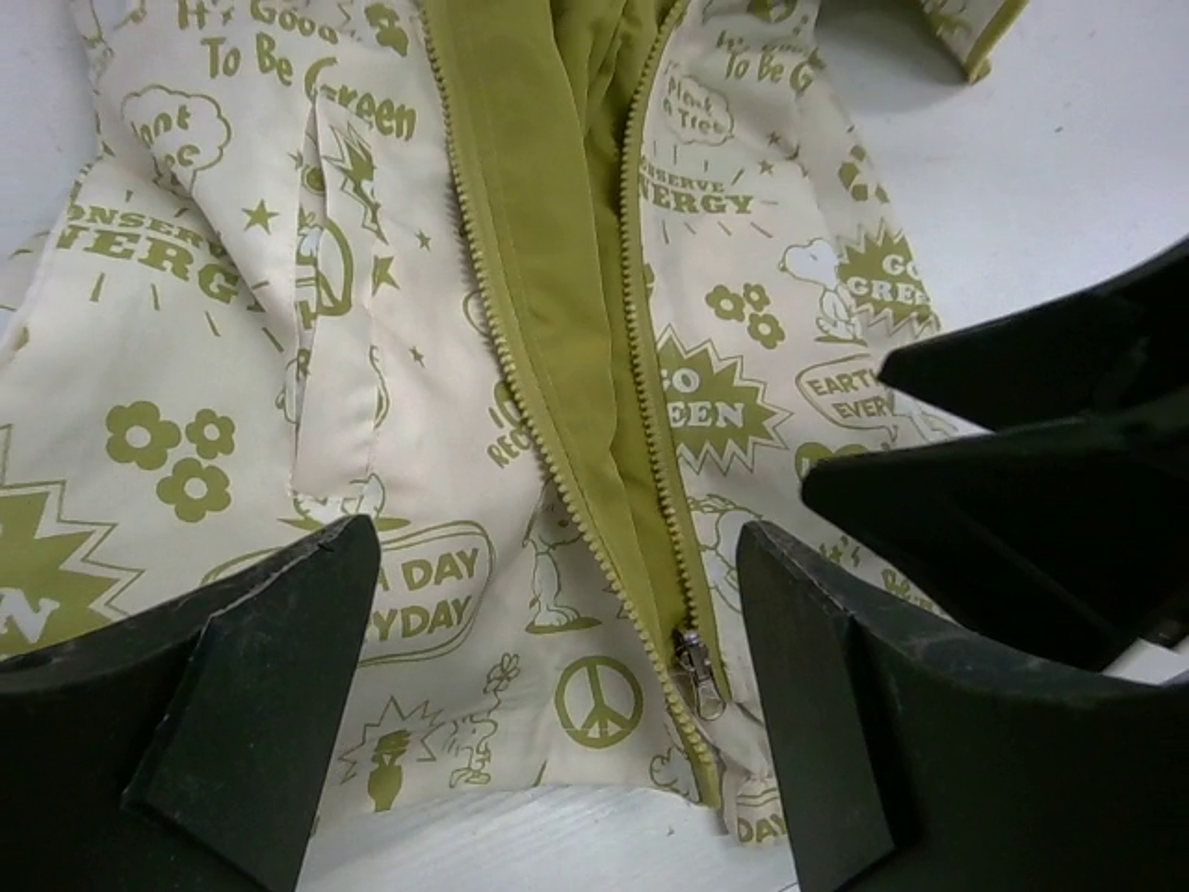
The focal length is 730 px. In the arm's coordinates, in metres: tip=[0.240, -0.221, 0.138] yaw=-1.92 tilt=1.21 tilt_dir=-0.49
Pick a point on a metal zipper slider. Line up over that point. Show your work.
Metal zipper slider: at (692, 649)
Spot straight below the gripper: (483, 575)
Offset right in the image ≈ 0.085 m
Offset up in the image ≈ -0.018 m
Image right, in the arm's axes = (cos(yaw), sin(yaw)) = (cos(-1.92), sin(-1.92)) = (-0.342, -0.940)
Image up, in the arm's axes = (-sin(yaw), cos(yaw)) = (0.940, -0.342)
Move = offset right × image right + offset up × image up = 0.085 × (-0.342, -0.940) + (-0.018) × (0.940, -0.342) = (-0.046, -0.074) m
New position = tip + move = (0.240, -0.221) + (-0.046, -0.074) = (0.194, -0.295) m
Length of the move = √((-0.046)² + (-0.074)²) = 0.087 m
Lined up already (within 0.02 m)? 0.087 ≥ 0.02, so no
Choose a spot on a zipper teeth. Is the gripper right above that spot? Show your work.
Zipper teeth: at (675, 701)
Spot straight below the gripper: (483, 575)
Offset right in the image ≈ 0.063 m
Offset up in the image ≈ -0.035 m
Image right, in the arm's axes = (cos(yaw), sin(yaw)) = (cos(-1.92), sin(-1.92)) = (-0.342, -0.940)
Image up, in the arm's axes = (-sin(yaw), cos(yaw)) = (0.940, -0.342)
Move = offset right × image right + offset up × image up = 0.063 × (-0.342, -0.940) + (-0.035) × (0.940, -0.342) = (-0.054, -0.047) m
New position = tip + move = (0.240, -0.221) + (-0.054, -0.047) = (0.186, -0.268) m
Length of the move = √((-0.054)² + (-0.047)²) = 0.072 m
Lined up (within 0.02 m)? 0.072 ≥ 0.02, so no
